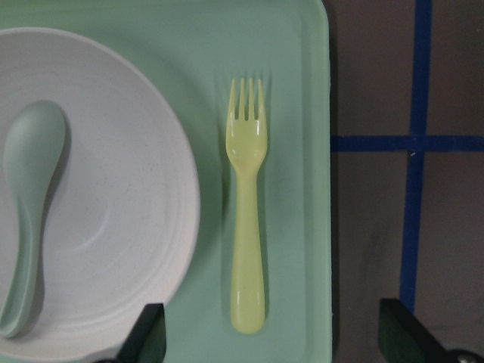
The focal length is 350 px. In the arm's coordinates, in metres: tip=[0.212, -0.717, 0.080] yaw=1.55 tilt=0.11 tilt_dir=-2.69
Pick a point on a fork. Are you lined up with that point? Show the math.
Fork: pixel (246, 136)
Where the gripper would land: (268, 273)
Error right in the picture ~ -0.012 m
Error up in the picture ~ 0.086 m
Picture right, in the arm's axes = (cos(yaw), sin(yaw)) = (cos(1.55), sin(1.55)) = (0.021, 1.000)
Picture up, in the arm's axes = (-sin(yaw), cos(yaw)) = (-1.000, 0.021)
Move = error right * picture right + error up * picture up = -0.012 * (0.021, 1.000) + 0.086 * (-1.000, 0.021) = (-0.086, -0.010) m
Target = tip + move = (0.212, -0.717) + (-0.086, -0.010) = (0.126, -0.727) m
Length of the move = sqrt((-0.086)**2 + (-0.010)**2) = 0.087 m
Lined up (within 0.02 m)? 0.087 >= 0.02, so no
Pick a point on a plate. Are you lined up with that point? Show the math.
Plate: pixel (123, 213)
Where the gripper would land: (268, 273)
Error right in the picture ~ -0.090 m
Error up in the picture ~ 0.039 m
Picture right, in the arm's axes = (cos(yaw), sin(yaw)) = (cos(1.55), sin(1.55)) = (0.021, 1.000)
Picture up, in the arm's axes = (-sin(yaw), cos(yaw)) = (-1.000, 0.021)
Move = error right * picture right + error up * picture up = -0.090 * (0.021, 1.000) + 0.039 * (-1.000, 0.021) = (-0.041, -0.089) m
Target = tip + move = (0.212, -0.717) + (-0.041, -0.089) = (0.171, -0.806) m
Length of the move = sqrt((-0.041)**2 + (-0.089)**2) = 0.098 m
Lined up (within 0.02 m)? 0.098 >= 0.02, so no
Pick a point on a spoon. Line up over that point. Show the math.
Spoon: pixel (35, 136)
Where the gripper would land: (268, 273)
Error right in the picture ~ -0.137 m
Error up in the picture ~ 0.087 m
Picture right, in the arm's axes = (cos(yaw), sin(yaw)) = (cos(1.55), sin(1.55)) = (0.021, 1.000)
Picture up, in the arm's axes = (-sin(yaw), cos(yaw)) = (-1.000, 0.021)
Move = error right * picture right + error up * picture up = -0.137 * (0.021, 1.000) + 0.087 * (-1.000, 0.021) = (-0.090, -0.135) m
Target = tip + move = (0.212, -0.717) + (-0.090, -0.135) = (0.122, -0.852) m
Length of the move = sqrt((-0.090)**2 + (-0.135)**2) = 0.162 m
Lined up to begin with (within 0.02 m)? 0.162 >= 0.02, so no
